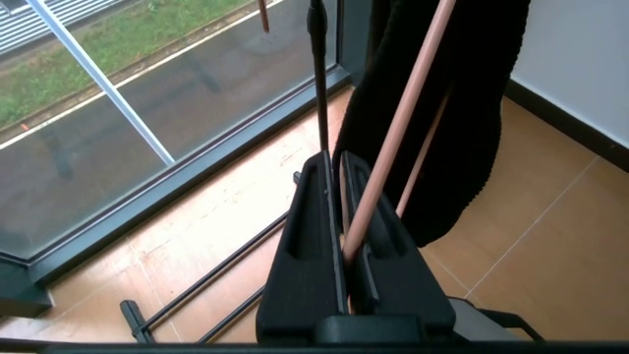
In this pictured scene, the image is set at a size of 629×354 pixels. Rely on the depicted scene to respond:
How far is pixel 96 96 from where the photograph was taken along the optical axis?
0.868m

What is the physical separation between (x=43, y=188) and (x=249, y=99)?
745 millimetres

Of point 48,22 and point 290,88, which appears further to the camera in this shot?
point 290,88

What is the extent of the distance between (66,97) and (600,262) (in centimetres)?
167.5

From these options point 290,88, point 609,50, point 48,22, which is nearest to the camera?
point 48,22

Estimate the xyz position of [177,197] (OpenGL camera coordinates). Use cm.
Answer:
(-55.0, -8.1, -129.6)

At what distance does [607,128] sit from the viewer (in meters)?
1.161

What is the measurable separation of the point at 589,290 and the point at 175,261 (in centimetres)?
139.0

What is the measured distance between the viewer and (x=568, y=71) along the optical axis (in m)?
1.134

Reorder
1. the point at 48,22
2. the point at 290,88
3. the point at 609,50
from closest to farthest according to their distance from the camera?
the point at 48,22 → the point at 609,50 → the point at 290,88

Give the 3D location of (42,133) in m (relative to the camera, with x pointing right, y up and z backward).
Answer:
(-0.723, 0.117, -0.845)

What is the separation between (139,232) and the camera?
123.9 cm

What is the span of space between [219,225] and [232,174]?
232 mm

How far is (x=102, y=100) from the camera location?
0.890 metres

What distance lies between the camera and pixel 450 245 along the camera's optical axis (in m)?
1.104

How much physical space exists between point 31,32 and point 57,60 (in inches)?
2.97

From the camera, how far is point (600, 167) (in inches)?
47.50

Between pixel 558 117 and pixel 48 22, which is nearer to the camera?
pixel 48 22

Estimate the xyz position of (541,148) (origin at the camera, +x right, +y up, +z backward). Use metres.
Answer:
(0.919, 0.113, -1.275)

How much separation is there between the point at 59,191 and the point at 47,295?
1.410 feet

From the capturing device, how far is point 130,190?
1225 mm

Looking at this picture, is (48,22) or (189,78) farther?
(189,78)

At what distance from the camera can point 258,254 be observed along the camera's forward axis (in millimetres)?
1160
